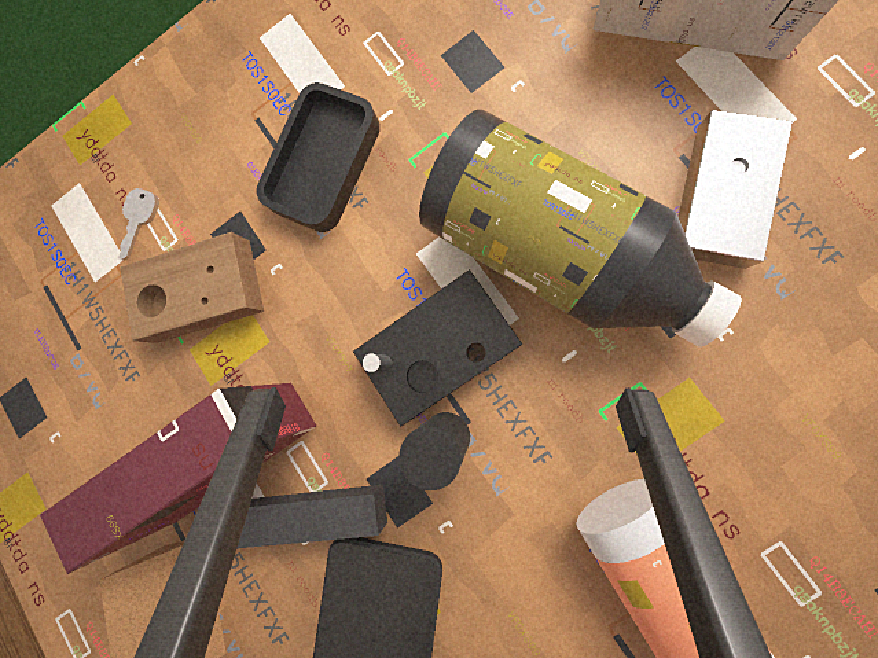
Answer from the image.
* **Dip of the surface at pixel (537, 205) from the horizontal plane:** 10°
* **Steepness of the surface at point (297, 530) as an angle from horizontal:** 0°
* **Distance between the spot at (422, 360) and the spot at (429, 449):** 7 centimetres
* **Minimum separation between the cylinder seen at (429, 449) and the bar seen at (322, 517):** 3 centimetres
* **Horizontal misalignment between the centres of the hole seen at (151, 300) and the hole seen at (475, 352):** 21 centimetres
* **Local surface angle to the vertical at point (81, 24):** 0°
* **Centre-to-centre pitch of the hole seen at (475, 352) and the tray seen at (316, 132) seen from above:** 16 centimetres
